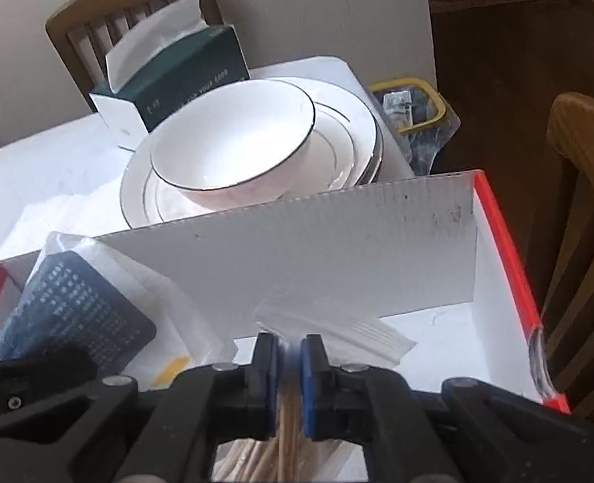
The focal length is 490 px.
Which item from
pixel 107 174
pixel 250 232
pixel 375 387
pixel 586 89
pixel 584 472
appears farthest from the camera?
pixel 586 89

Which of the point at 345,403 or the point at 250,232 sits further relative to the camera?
the point at 250,232

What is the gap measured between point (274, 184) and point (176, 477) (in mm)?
253

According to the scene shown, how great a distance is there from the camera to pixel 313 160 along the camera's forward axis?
347 mm

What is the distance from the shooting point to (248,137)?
1.157 ft

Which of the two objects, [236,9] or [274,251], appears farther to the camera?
[236,9]

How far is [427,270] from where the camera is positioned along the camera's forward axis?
271 millimetres

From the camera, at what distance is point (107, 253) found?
0.581ft

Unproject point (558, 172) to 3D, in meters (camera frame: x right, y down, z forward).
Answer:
(0.253, -0.065, 0.431)

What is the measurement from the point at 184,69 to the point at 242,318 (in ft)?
0.913

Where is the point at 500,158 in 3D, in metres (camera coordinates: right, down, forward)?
(0.625, -0.250, 1.426)

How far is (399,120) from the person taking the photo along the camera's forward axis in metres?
1.260

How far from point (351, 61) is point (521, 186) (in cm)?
60.2

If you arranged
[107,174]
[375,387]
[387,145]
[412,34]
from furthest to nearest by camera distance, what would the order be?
[412,34] > [107,174] > [387,145] > [375,387]

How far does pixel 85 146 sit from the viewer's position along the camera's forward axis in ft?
1.772

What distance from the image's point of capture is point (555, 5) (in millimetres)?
2024

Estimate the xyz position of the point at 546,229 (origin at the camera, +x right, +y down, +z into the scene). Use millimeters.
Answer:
(269, -12, 489)

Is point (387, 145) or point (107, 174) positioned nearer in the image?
point (387, 145)

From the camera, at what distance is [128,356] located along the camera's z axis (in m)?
0.186

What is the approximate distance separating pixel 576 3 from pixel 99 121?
95.12 inches

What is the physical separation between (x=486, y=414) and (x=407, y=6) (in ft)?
4.143

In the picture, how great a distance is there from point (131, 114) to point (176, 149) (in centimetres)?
13.6

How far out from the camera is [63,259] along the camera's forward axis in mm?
170
